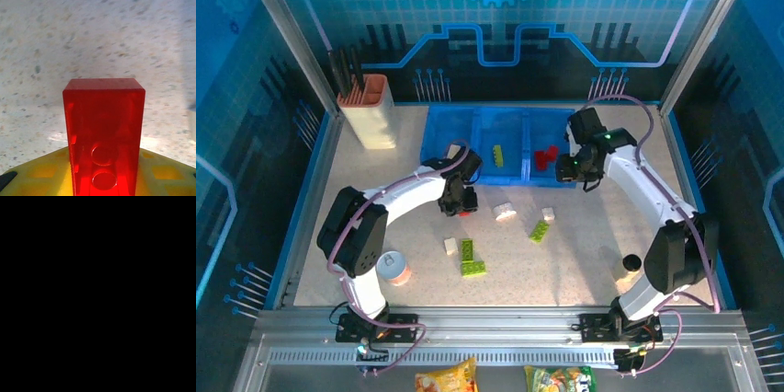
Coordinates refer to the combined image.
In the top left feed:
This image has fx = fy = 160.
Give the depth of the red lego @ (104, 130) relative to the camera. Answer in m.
0.067 m.

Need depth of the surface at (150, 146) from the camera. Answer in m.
0.143 m.

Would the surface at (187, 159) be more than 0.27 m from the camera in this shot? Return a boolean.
False

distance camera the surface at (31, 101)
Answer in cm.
12.1 cm.

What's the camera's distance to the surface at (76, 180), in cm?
7.4 cm.

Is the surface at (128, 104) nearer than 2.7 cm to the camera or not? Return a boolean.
False

